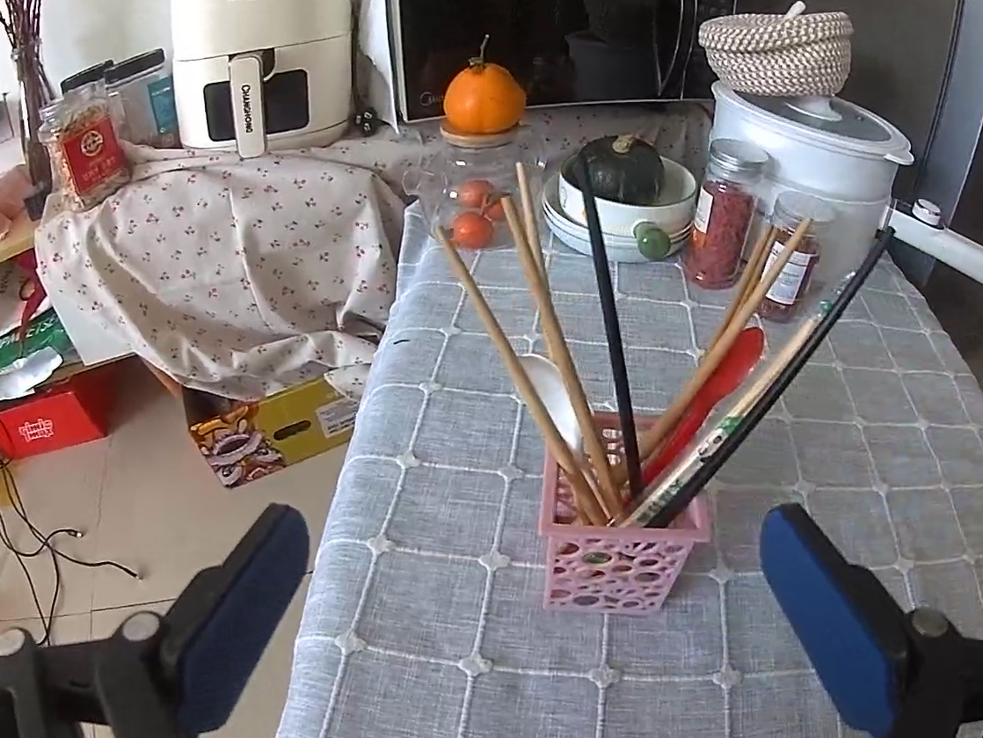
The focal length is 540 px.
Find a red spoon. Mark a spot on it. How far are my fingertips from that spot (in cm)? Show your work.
Where the fingertips would meet: pixel (530, 498), depth ≈ 13.1 cm
Red spoon: pixel (743, 354), depth ≈ 24.8 cm
Forward = object depth − fingertip depth = 24.8 − 13.1 = 11.7 cm
Right of the fingertips ≈ 10.3 cm
Down from the fingertips ≈ -3.6 cm
Total distance = √(forward² + right² + down²) = √(11.7² + 10.3² + (-3.6)²) = 16.0 cm
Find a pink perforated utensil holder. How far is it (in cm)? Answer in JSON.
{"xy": [597, 567], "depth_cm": 25.0}
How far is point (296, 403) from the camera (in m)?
0.672
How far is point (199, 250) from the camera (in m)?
0.537
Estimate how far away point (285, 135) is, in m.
0.550
